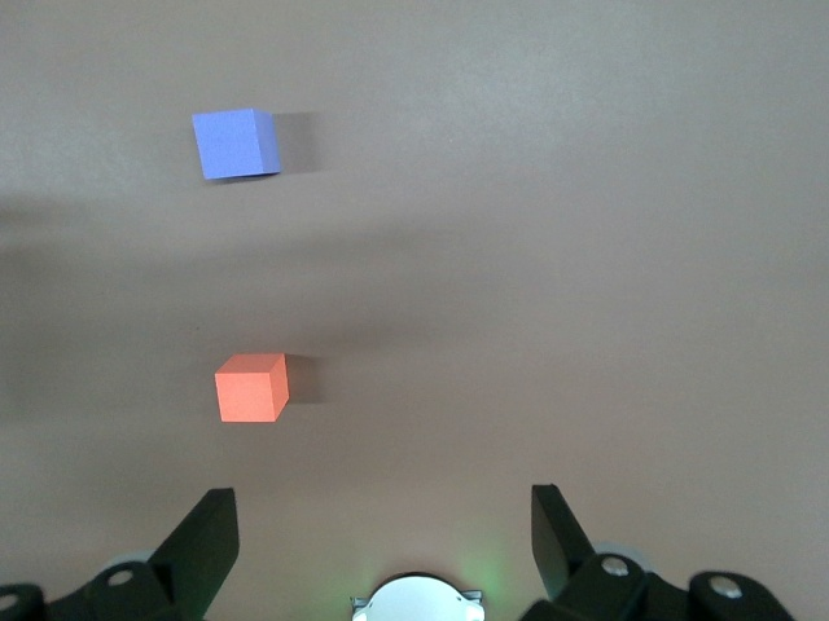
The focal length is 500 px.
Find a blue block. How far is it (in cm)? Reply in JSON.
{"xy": [235, 139], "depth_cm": 46.9}
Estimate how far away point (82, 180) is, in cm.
54.5
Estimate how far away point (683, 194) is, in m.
0.531
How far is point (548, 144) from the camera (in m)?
0.520
